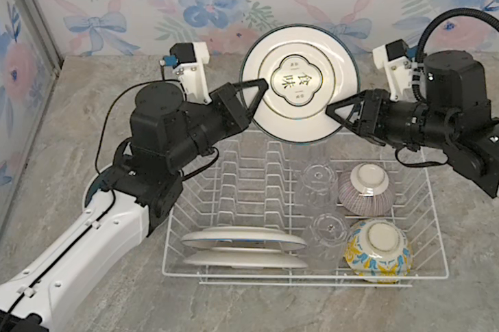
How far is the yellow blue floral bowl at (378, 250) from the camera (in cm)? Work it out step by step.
True span ~ 10.6 cm
Edges: (378, 218), (378, 283)
Span in pixels = 283 - 218 = 65 px
Focal length ~ 510 px
Depth = focal length * true span / span in pixels = 510 * 10.6 / 65 = 83.2 cm
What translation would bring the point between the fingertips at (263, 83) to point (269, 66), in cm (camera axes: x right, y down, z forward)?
0.8, -2.6, -0.3
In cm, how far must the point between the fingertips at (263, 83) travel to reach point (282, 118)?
5.9
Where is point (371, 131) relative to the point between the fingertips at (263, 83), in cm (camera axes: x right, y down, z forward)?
14.2, 6.9, -10.3
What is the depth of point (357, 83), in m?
0.76
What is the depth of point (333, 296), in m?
0.88
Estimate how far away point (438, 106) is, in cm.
61.9
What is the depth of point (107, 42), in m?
1.23
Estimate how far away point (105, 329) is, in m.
0.85
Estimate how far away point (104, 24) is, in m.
1.19
